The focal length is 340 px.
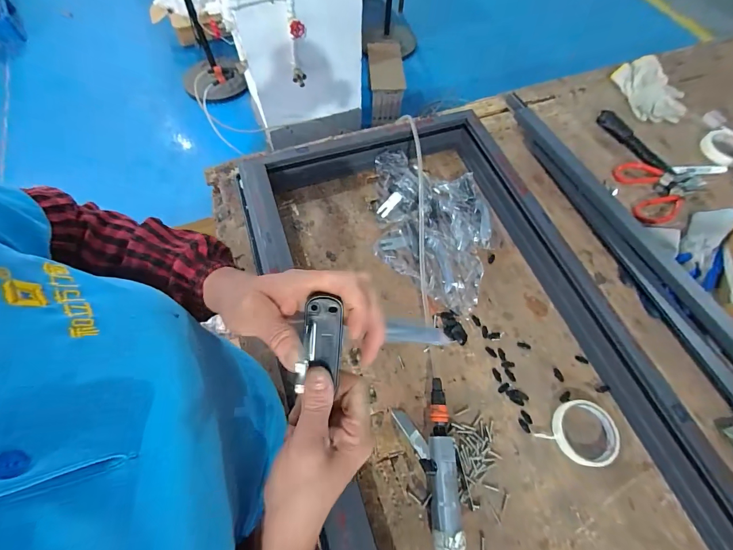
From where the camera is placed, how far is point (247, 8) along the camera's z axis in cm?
124.3

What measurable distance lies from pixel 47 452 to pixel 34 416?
0.020 meters

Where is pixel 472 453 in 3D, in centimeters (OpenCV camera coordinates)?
(15.9, 26.6, 50.4)

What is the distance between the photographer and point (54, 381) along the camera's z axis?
184 mm

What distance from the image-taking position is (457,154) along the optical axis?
2.562 ft

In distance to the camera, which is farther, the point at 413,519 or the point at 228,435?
the point at 413,519

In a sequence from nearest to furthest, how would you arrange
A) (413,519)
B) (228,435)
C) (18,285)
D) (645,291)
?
1. (18,285)
2. (228,435)
3. (413,519)
4. (645,291)

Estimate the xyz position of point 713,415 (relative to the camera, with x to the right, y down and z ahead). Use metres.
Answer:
(0.547, 0.221, 0.532)

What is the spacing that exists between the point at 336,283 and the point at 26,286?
0.189 metres

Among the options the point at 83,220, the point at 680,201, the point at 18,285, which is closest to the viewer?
the point at 18,285

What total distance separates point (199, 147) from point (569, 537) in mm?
2408

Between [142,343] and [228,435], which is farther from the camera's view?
[228,435]

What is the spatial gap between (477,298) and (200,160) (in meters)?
2.100

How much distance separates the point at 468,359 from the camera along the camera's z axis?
575 millimetres

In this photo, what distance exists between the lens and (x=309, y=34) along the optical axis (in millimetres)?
1469

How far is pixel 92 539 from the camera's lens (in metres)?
0.163

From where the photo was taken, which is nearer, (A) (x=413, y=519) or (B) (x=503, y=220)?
(A) (x=413, y=519)

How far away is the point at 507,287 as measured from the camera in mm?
636

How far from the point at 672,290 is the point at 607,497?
38.1 cm

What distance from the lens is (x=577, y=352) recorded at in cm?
58.4

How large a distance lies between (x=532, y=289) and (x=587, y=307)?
0.302 ft

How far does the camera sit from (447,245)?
65.1 centimetres

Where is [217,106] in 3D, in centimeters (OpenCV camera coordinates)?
(-92.2, -104.3, 209.1)
